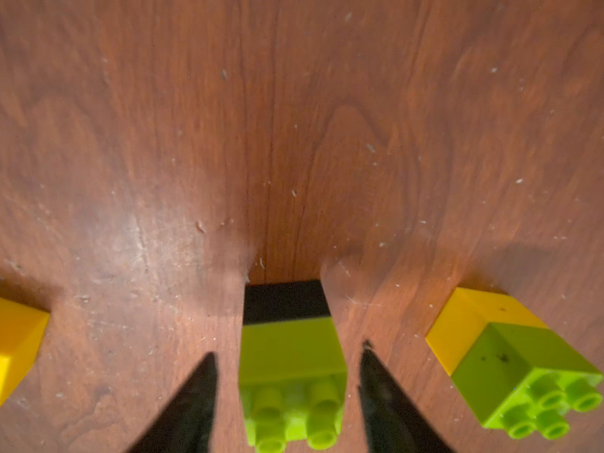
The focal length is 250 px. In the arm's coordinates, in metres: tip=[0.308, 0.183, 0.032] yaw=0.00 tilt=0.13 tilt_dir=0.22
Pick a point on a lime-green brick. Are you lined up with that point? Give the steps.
Lime-green brick: at (292, 372)
Going straight down, the gripper lands at: (297, 369)
Gap right in the picture: about -0.003 m
Gap up in the picture: about 0.020 m
Picture right, in the arm's axes = (cos(yaw), sin(yaw)) = (cos(0.00), sin(0.00)) = (1.000, 0.000)
Picture up, in the arm's axes = (-sin(yaw), cos(yaw)) = (0.000, 1.000)
Move = gap right * picture right + gap up * picture up = -0.003 * (1.000, 0.000) + 0.020 * (0.000, 1.000) = (-0.003, 0.020) m
Target = tip + move = (0.308, 0.183) + (-0.003, 0.020) = (0.305, 0.203) m
Length of the move = sqrt((-0.003)^2 + 0.020^2) = 0.02022 m
Lined up (within 0.02 m)? 0.02022 >= 0.02, so no
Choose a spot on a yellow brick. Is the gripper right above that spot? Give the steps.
Yellow brick: at (473, 308)
Going straight down, the gripper lands at: (297, 369)
Gap right in the picture: about 0.076 m
Gap up in the picture: about 0.012 m
Picture right, in the arm's axes = (cos(yaw), sin(yaw)) = (cos(0.00), sin(0.00)) = (1.000, 0.000)
Picture up, in the arm's axes = (-sin(yaw), cos(yaw)) = (0.000, 1.000)
Move = gap right * picture right + gap up * picture up = 0.076 * (1.000, 0.000) + 0.012 * (0.000, 1.000) = (0.076, 0.012) m
Target = tip + move = (0.308, 0.183) + (0.076, 0.012) = (0.384, 0.195) m
Length of the move = sqrt(0.076^2 + 0.012^2) = 0.077 m
Lined up (within 0.02 m)? 0.077 >= 0.02, so no
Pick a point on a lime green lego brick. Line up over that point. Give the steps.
Lime green lego brick: at (523, 378)
Going straight down, the gripper lands at: (297, 369)
Gap right in the picture: about 0.075 m
Gap up in the picture: about 0.007 m (measured in the arm's xy plane; from this camera angle, the point appears below the landing spot)
Picture right, in the arm's axes = (cos(yaw), sin(yaw)) = (cos(0.00), sin(0.00)) = (1.000, 0.000)
Picture up, in the arm's axes = (-sin(yaw), cos(yaw)) = (0.000, 1.000)
Move = gap right * picture right + gap up * picture up = 0.075 * (1.000, 0.000) + 0.007 * (0.000, 1.000) = (0.075, 0.007) m
Target = tip + move = (0.308, 0.183) + (0.075, 0.007) = (0.383, 0.190) m
Length of the move = sqrt(0.075^2 + 0.007^2) = 0.075 m
Lined up before moving (within 0.02 m)? 0.075 >= 0.02, so no
